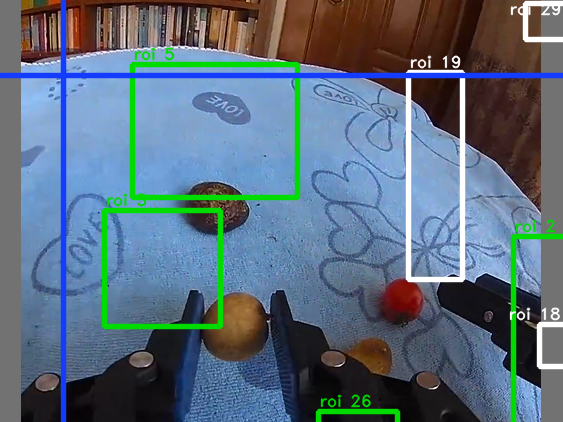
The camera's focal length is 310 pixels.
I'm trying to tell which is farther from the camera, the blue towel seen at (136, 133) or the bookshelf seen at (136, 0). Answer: the bookshelf
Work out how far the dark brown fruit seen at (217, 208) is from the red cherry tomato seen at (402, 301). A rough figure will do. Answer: 127 millimeters
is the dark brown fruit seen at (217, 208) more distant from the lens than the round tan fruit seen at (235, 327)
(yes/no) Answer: yes
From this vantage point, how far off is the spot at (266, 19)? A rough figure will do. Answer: 1076 millimeters
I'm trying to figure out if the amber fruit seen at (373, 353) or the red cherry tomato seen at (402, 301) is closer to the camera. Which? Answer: the amber fruit
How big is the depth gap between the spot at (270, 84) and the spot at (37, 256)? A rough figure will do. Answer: 279 millimeters
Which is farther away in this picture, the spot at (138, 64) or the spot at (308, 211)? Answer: the spot at (138, 64)
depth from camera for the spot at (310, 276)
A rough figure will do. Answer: 193 millimeters
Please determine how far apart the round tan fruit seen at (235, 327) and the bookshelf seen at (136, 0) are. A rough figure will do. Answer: 1430 millimeters
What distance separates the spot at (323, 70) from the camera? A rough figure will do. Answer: 496 millimeters
